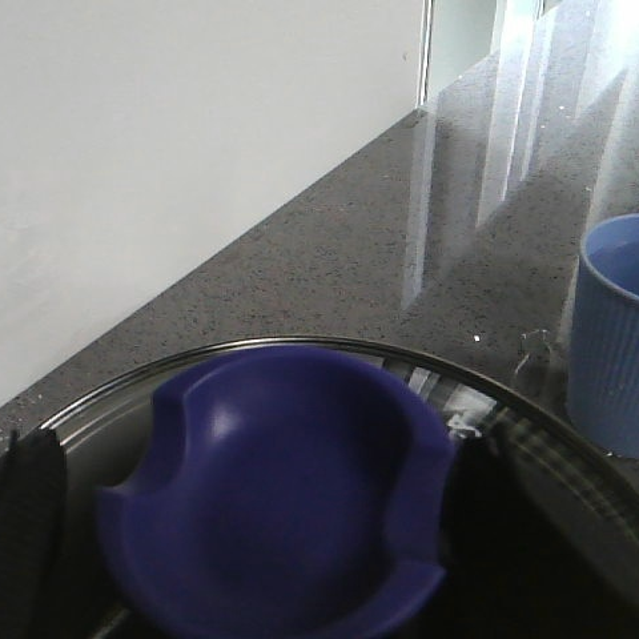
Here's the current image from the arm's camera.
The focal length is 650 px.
the light-blue cup located at [627, 392] from gripper fingertips	0.27 m
